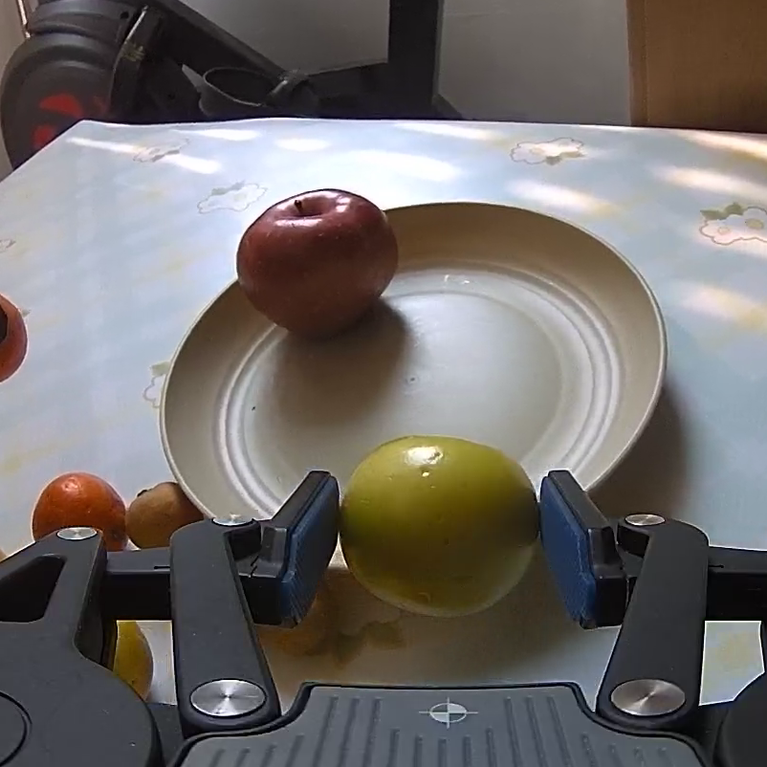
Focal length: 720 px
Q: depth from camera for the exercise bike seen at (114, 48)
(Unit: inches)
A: 36.1 in
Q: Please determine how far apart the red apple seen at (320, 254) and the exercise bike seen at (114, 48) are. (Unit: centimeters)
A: 85.1 cm
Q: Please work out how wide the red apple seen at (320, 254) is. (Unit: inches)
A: 2.6 in
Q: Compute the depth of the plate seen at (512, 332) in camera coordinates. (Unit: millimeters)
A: 302 mm
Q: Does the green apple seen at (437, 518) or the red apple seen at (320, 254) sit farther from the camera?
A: the red apple
